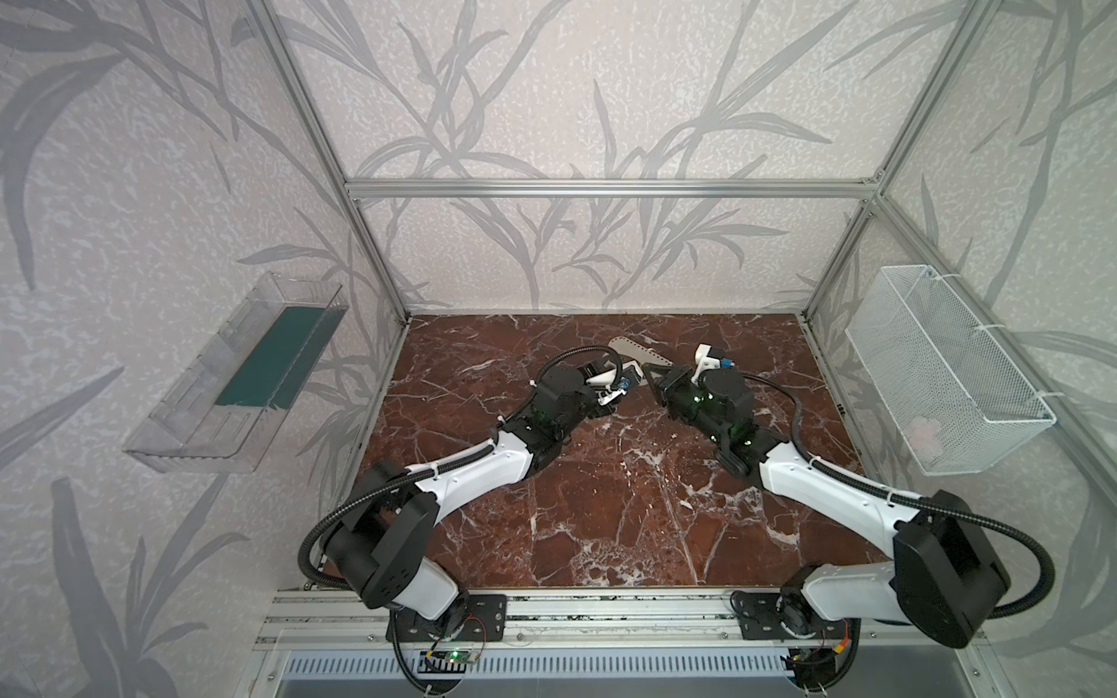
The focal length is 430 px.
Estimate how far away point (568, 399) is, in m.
0.64
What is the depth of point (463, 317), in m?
1.24
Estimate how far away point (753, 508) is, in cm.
88.5
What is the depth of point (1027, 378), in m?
0.63
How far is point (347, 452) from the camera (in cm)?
101.2
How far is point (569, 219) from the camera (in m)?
1.05
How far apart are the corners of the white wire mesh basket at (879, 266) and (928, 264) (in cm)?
9.6
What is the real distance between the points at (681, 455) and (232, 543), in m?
0.83
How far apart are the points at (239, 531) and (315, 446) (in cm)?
21.6
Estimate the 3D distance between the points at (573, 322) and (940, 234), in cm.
83.7
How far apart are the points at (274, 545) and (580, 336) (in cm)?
78.8
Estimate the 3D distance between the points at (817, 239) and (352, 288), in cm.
117.2
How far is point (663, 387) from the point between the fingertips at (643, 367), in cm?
10.9
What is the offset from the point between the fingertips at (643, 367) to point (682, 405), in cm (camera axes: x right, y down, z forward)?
5.2, 5.9, -9.8
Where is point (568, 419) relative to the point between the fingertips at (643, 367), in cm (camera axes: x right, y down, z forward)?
-13.7, 8.0, -11.7
